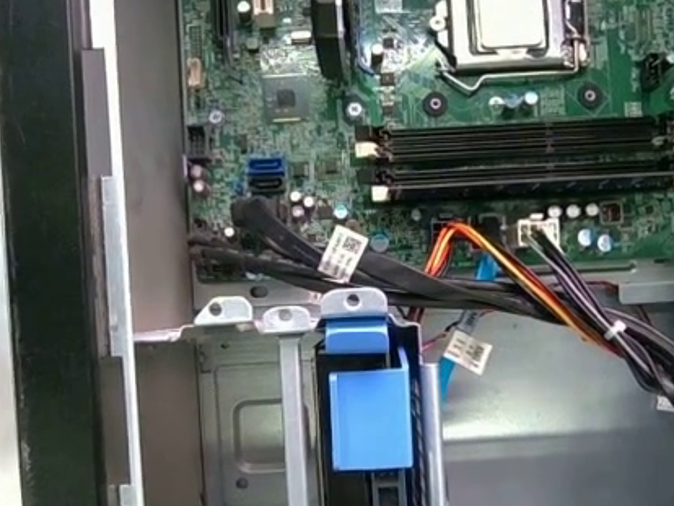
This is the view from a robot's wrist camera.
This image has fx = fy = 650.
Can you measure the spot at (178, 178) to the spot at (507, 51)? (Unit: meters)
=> 0.166 m
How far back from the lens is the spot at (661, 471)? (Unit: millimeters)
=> 312 mm
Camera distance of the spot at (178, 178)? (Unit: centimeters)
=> 29.9 cm
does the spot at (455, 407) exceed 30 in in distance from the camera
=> No
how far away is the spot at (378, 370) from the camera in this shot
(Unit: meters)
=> 0.167 m
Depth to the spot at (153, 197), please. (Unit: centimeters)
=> 25.5 cm
